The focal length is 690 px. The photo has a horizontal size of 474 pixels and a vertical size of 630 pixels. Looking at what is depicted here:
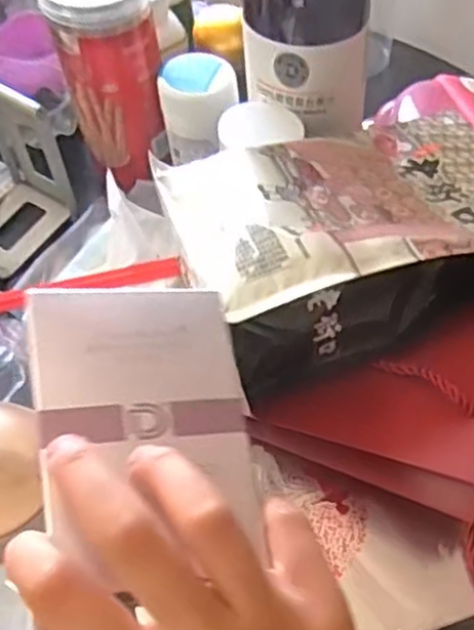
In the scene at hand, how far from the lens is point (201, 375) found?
0.277 metres

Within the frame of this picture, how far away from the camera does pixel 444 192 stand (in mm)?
429

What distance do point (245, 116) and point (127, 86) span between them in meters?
0.120

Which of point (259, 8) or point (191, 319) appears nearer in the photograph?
point (191, 319)

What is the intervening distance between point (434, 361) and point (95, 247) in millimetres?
270

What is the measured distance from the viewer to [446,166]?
0.448 meters

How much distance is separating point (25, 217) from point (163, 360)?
0.372 metres

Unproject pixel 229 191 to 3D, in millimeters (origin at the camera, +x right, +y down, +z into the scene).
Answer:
(-1, -65, 412)

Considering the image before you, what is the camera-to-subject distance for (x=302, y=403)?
0.370 meters

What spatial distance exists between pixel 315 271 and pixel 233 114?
0.614 ft

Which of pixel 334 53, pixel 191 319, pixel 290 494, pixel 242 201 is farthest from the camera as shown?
pixel 334 53

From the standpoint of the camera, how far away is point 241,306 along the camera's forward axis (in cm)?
33.2

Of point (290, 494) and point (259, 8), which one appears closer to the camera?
point (290, 494)

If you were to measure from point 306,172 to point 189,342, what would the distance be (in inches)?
6.77

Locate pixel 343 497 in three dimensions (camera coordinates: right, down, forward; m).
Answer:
(0.059, 0.100, 0.363)

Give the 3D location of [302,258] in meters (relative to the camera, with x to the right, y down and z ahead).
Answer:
(0.033, -0.025, 0.343)

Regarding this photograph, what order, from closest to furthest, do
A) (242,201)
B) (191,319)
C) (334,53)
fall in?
(191,319) < (242,201) < (334,53)

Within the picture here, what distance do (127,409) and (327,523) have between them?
5.74 inches

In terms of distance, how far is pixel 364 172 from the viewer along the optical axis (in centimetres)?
43.7

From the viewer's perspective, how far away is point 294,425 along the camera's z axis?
1.203 ft

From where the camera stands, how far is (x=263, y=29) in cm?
48.3

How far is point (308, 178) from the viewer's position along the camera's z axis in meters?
0.412

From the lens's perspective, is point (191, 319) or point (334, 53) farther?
point (334, 53)
